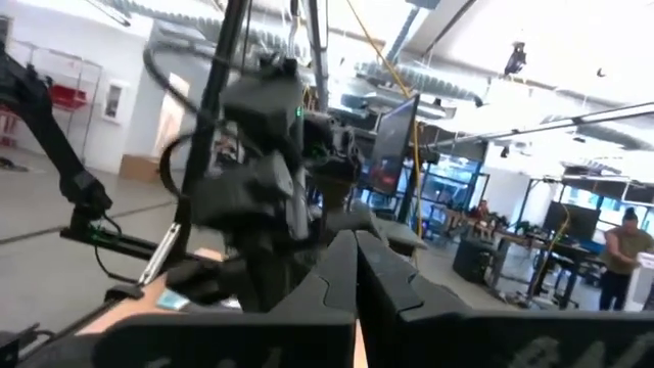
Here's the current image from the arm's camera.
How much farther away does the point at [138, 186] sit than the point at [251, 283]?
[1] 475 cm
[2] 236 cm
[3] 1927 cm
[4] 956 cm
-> [1] 475 cm
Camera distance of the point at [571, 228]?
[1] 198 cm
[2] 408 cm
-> [2] 408 cm
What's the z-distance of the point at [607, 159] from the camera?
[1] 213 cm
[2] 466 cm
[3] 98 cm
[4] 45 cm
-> [2] 466 cm
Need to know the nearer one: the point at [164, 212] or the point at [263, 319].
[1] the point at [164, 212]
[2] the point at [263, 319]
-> [2] the point at [263, 319]
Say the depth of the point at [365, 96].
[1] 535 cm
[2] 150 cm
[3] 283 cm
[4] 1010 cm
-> [1] 535 cm
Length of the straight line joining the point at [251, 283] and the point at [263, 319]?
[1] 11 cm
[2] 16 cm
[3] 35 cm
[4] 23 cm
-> [4] 23 cm
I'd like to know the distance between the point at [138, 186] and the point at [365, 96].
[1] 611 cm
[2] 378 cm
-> [2] 378 cm
